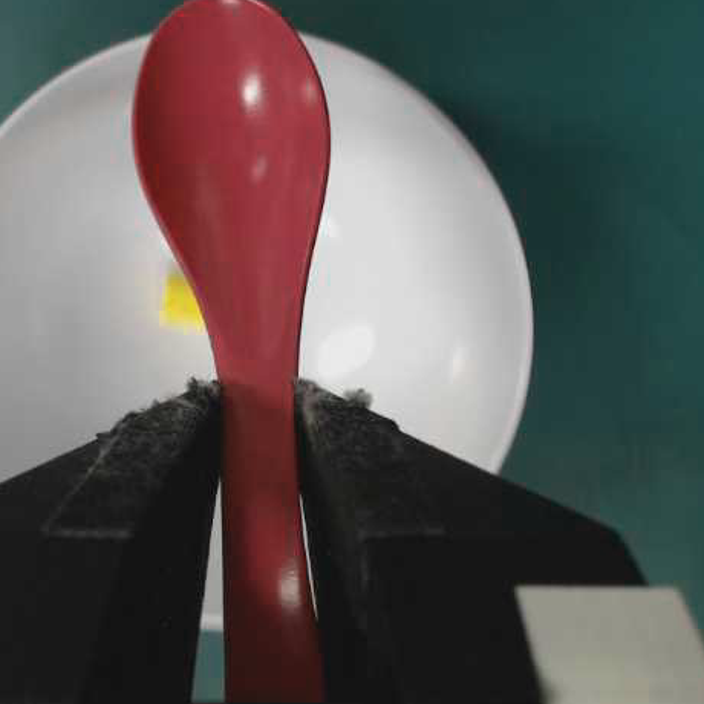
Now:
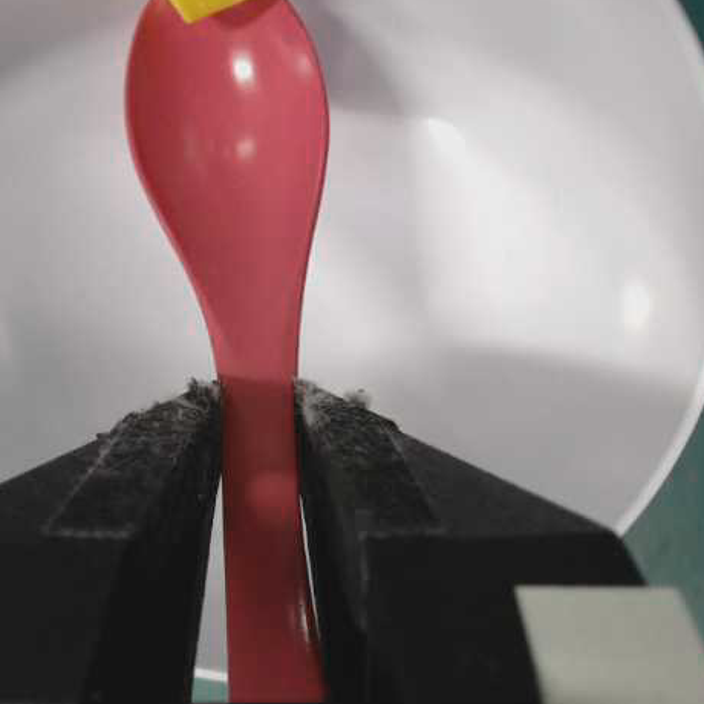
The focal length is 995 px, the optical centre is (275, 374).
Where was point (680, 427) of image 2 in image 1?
[513, 382]
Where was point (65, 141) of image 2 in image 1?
[75, 274]
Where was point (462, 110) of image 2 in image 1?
[353, 219]
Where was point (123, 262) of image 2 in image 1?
[123, 361]
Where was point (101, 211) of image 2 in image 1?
[105, 325]
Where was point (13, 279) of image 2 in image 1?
[42, 372]
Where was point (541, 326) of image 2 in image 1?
[428, 355]
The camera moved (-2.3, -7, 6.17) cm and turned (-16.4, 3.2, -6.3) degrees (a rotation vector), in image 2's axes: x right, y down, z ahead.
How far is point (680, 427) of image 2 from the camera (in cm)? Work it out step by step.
Same point in image 1: (513, 382)
Lens distortion: small
Without the rotation = (513, 382) rotated by (16.4, -3.2, 6.3) degrees = (476, 116)
Shift in y = 116 - 427 = -311 px
Pixels from centre = 116 - 374 = -258 px
Depth = (focal length × move down - pixels from centre × move ahead) / shift = (995 × (-7) - (-258) × 6.17) / (-311) = (-6965 - (-1591.86)) / (-311) = -5373.14 / (-311) = 17.3 cm
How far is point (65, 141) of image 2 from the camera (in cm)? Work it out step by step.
Same point in image 1: (75, 274)
Lens distortion: small
Without the rotation = (75, 274) rotated by (16.4, -3.2, 6.3) degrees = (28, -61)
Shift in y = -61 - 141 = -202 px
Pixels from centre = -61 - 374 = -435 px
Depth = (focal length × move down - pixels from centre × move ahead) / shift = (995 × (-7) - (-435) × 6.17) / (-202) = (-6965 - (-2683.95)) / (-202) = -4281.05 / (-202) = 21.2 cm
